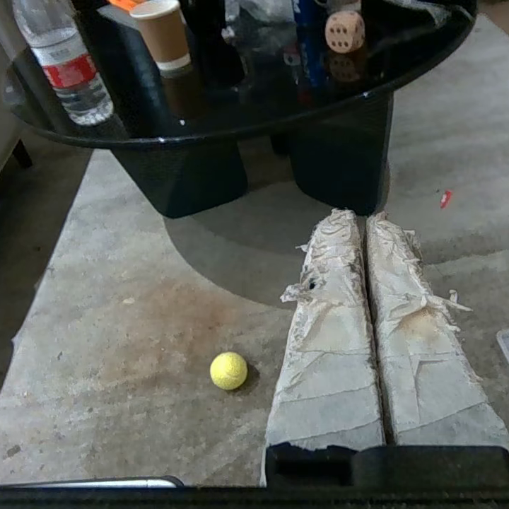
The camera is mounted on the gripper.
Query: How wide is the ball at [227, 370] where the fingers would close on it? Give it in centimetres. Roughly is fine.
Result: 7
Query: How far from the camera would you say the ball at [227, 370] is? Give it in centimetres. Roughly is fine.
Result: 80
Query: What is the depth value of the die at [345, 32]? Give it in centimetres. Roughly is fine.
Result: 72
